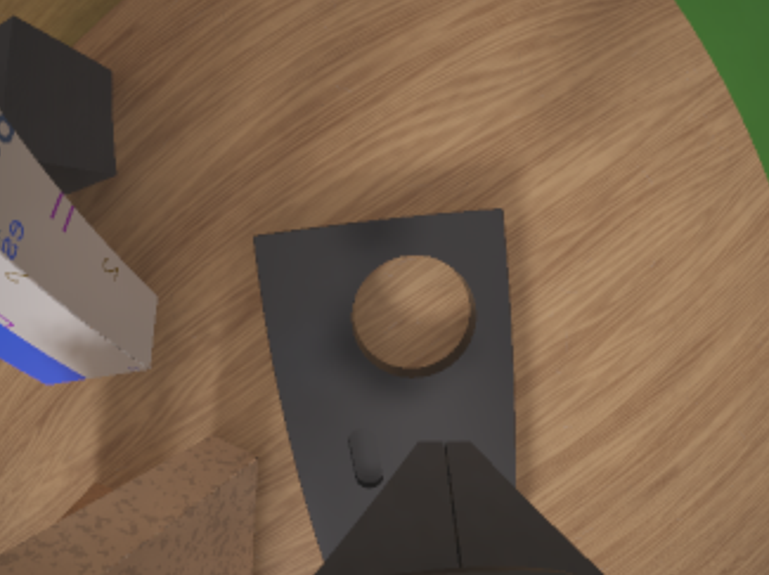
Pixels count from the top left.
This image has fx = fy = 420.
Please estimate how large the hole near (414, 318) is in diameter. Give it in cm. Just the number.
4.8
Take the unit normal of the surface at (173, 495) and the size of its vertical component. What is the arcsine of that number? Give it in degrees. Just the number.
0
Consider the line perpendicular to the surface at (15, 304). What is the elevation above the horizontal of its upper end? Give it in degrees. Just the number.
39
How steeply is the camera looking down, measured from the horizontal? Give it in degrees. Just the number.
82
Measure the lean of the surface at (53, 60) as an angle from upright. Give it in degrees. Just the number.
0
